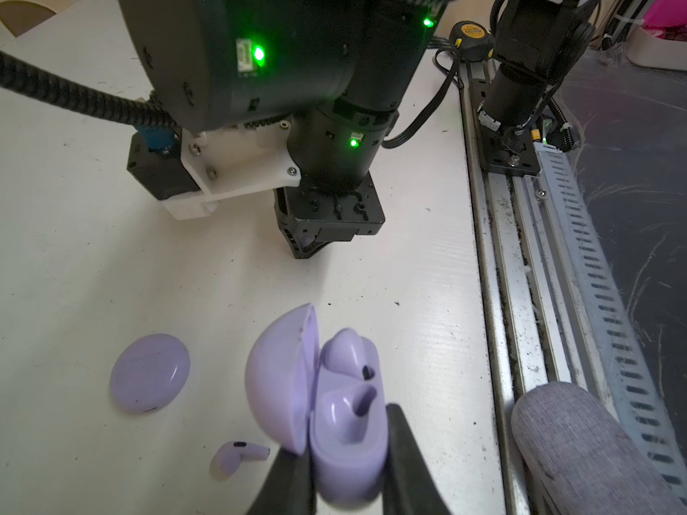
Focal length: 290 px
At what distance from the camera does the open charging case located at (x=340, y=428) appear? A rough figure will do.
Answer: It's about 8 cm away.
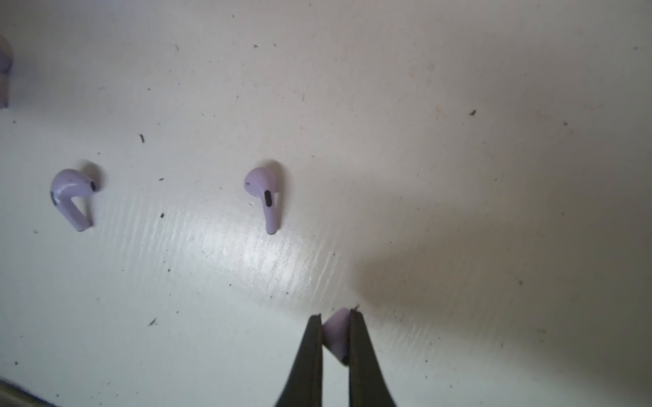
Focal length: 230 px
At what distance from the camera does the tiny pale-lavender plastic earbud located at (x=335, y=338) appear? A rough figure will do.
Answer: It's about 9 cm away.
